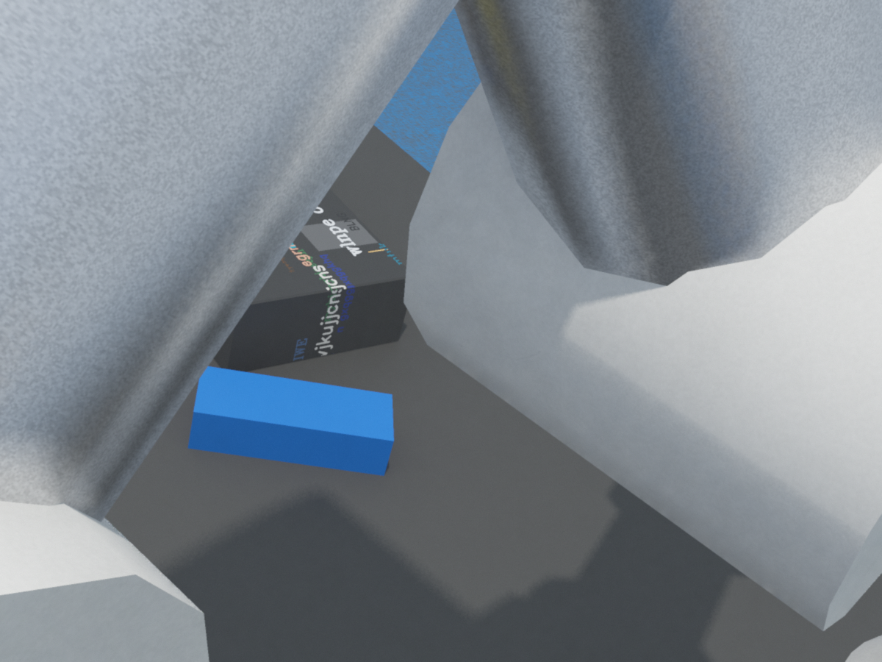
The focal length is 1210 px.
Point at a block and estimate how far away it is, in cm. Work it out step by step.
Pixel: (292, 421)
Opposite edges: (194, 406), (393, 435)
Size in pixels = √((393 − 194)² + (435 − 406)²) = 201 px
Real size ≈ 8.0 cm
Distance = focal length × real size ÷ size in pixels = 1210 × 8.0 ÷ 201 = 48.2 cm
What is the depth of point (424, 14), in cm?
14.7
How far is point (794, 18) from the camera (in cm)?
16.7
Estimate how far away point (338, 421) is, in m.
0.487
